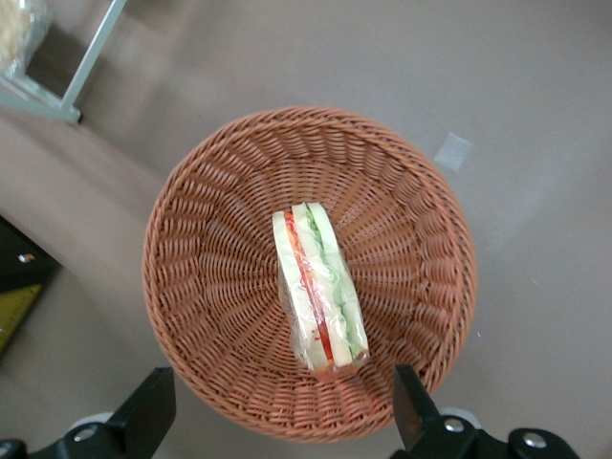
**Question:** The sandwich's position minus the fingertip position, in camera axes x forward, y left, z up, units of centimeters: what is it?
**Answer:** (9.1, -2.7, -2.0)

